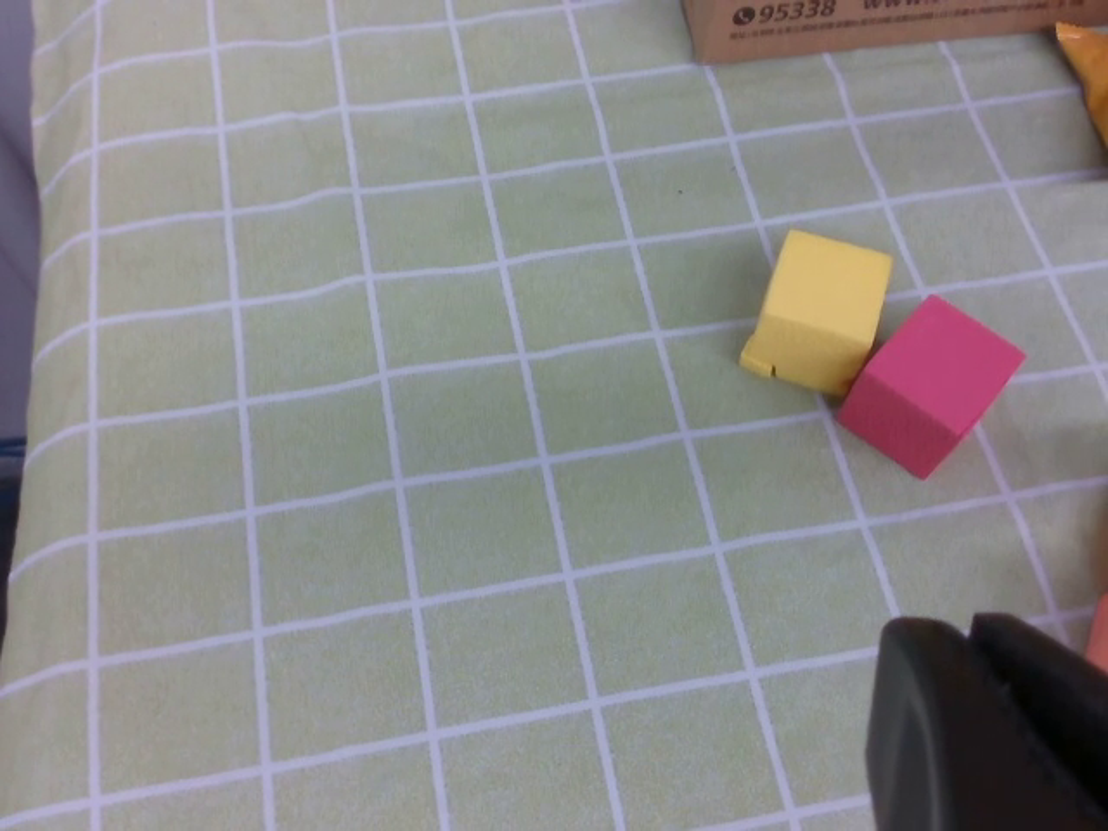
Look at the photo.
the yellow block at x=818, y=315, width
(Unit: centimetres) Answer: 3.5 centimetres
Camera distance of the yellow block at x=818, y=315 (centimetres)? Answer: 33.5 centimetres
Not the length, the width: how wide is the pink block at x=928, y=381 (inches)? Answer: 1.4 inches
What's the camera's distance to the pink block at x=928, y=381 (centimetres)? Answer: 32.4 centimetres
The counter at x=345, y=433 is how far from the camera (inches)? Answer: 14.0 inches
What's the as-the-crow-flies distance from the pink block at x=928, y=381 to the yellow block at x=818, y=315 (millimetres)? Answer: 39 millimetres
